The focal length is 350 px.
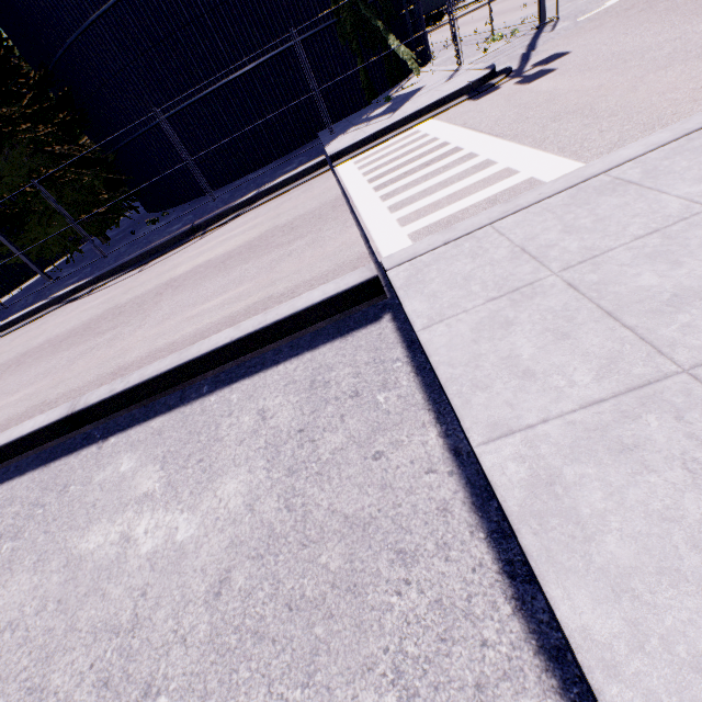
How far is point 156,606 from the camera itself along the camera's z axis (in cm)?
270

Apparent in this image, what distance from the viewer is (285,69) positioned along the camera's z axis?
12.9m

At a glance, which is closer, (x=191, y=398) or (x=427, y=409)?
(x=427, y=409)

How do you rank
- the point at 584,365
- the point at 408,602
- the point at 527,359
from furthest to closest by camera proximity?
the point at 527,359 > the point at 584,365 > the point at 408,602

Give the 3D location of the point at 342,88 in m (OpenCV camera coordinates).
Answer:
(-0.32, -10.34, 13.82)

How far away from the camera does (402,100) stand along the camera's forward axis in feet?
38.8

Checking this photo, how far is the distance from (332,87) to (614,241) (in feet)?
47.6

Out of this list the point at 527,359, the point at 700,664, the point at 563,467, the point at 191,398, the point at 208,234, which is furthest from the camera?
the point at 208,234

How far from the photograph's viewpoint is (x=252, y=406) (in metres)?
4.08

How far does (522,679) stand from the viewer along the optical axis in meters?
1.65

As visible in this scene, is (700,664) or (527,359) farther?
(527,359)

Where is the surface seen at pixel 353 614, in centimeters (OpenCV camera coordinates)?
(2, 159, 212)

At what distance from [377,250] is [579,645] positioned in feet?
15.3

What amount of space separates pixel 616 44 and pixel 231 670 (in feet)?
39.8

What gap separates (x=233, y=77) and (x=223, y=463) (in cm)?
1451

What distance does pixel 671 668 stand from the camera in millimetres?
1271

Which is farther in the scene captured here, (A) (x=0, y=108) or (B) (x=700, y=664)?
(A) (x=0, y=108)

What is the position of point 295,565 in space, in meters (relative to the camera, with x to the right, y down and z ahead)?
(-0.40, 1.54, 2.51)

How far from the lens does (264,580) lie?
2.49 meters

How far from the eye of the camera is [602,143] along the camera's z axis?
4789 mm

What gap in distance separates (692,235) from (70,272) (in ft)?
60.1

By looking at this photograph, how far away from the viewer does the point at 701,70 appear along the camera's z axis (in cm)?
515

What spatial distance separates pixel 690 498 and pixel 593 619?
71cm
